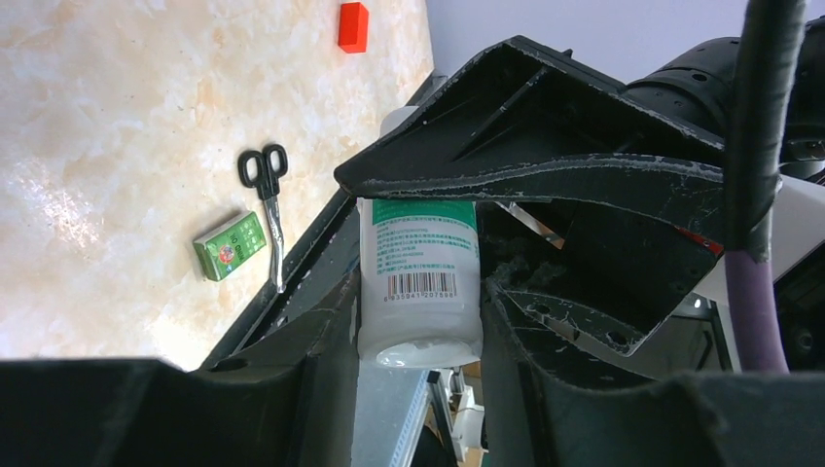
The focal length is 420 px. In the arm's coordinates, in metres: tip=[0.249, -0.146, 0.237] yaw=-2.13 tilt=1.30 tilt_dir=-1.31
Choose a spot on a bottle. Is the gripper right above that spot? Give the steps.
Bottle: pixel (419, 333)
Where the gripper would land: (44, 253)
Gap right in the picture ≈ -0.025 m, ignoring height (the point only appears right of the landing spot because of the viewpoint)
Gap up in the picture ≈ -0.007 m
Picture right, in the arm's axes = (cos(yaw), sin(yaw)) = (cos(-2.13), sin(-2.13)) = (-0.531, -0.848)
Picture up, in the arm's axes = (-sin(yaw), cos(yaw)) = (0.848, -0.531)
Move = gap right * picture right + gap up * picture up = -0.025 * (-0.531, -0.848) + (-0.007) * (0.848, -0.531) = (0.007, 0.025) m
New position = tip + move = (0.249, -0.146) + (0.007, 0.025) = (0.256, -0.121) m
Distance to move = sqrt(0.007^2 + 0.025^2) = 0.026 m
Lined up (within 0.02 m)? 0.026 >= 0.02, so no
